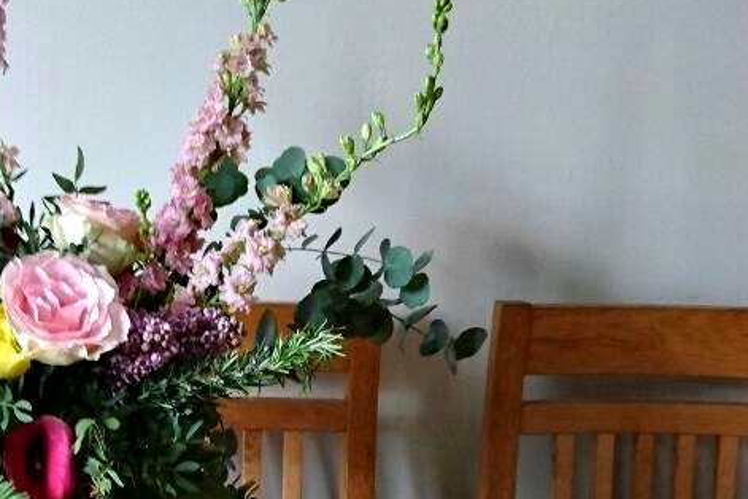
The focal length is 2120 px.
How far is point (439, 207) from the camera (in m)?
2.02
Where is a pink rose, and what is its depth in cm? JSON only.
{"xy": [62, 309], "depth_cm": 127.8}
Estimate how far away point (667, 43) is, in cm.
199.0
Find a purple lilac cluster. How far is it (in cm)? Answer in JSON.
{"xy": [172, 340], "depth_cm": 133.8}
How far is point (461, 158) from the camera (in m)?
2.00
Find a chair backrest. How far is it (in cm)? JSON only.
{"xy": [291, 436], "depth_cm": 192.7}
